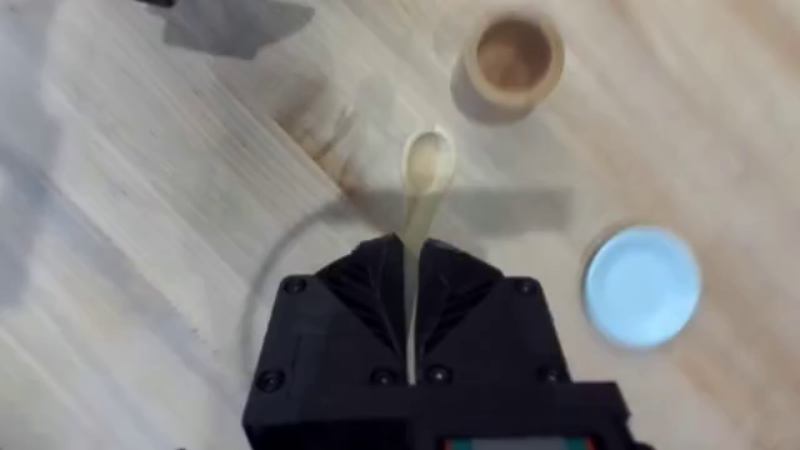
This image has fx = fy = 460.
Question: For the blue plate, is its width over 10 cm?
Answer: no

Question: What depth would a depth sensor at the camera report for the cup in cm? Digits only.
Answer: 29.2

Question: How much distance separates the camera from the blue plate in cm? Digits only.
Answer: 32.1

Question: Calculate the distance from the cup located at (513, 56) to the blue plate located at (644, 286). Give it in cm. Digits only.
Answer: 18.4

